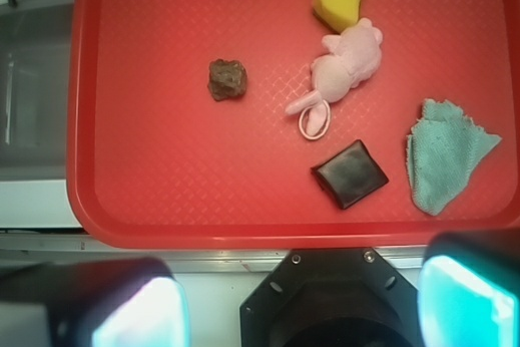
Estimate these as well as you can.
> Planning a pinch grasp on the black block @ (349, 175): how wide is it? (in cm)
4.5 centimeters or so.
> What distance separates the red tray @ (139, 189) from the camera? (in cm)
That's 28.3 centimeters.
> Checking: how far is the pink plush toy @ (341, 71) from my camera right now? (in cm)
The camera is 25.7 centimeters from the pink plush toy @ (341, 71).
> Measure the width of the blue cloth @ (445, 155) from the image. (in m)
Something like 0.058 meters.
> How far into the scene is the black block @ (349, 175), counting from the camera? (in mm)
Roughly 263 millimeters from the viewpoint.
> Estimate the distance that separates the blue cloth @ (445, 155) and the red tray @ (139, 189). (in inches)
About 10.2 inches.
